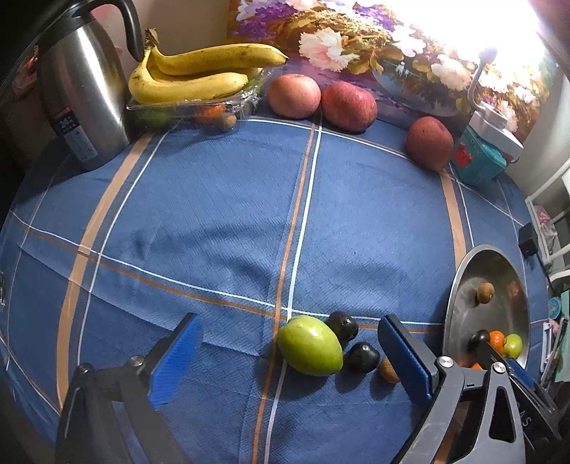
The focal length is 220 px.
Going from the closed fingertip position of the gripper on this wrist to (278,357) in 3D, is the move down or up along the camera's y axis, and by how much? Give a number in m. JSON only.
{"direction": "down", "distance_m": 0.049}

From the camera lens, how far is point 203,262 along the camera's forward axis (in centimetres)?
17.9

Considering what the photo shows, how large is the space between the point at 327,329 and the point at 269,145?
0.207m

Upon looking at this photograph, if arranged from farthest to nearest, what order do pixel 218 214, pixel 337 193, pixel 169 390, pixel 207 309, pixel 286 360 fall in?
1. pixel 337 193
2. pixel 218 214
3. pixel 207 309
4. pixel 286 360
5. pixel 169 390

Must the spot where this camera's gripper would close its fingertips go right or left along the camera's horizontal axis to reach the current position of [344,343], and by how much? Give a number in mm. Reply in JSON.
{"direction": "right", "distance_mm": 44}

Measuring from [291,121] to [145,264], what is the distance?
0.810ft

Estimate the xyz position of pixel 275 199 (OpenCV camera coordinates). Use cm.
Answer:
(-1.2, -5.1, 21.0)

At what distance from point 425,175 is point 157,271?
1.138ft

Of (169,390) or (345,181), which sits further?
(345,181)

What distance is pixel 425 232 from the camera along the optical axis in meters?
0.217

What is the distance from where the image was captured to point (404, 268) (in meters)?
0.197

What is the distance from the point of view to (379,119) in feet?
0.968

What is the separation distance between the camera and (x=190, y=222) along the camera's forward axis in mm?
191

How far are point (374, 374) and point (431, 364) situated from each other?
0.113 meters

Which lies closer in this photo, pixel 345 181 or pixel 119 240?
pixel 119 240

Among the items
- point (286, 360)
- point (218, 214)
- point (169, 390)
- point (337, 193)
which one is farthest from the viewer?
point (337, 193)

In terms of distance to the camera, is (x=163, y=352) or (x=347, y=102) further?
(x=347, y=102)

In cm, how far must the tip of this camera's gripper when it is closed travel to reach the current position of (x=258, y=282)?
5.4

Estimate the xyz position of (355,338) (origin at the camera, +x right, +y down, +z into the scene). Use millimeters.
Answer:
(56, 74, 169)

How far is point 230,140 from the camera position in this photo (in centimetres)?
23.5

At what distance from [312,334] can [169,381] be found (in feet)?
0.312

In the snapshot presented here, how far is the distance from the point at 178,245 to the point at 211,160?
0.105 meters

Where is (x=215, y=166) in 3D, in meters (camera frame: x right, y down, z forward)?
(-0.080, -0.093, 0.219)

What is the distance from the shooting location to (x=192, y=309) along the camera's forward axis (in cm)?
16.3

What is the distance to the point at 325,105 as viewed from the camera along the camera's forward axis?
0.245 m

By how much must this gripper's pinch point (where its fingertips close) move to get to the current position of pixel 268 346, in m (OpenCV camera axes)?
(-0.016, 0.040, 0.029)

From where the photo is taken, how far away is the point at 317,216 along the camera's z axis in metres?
0.208
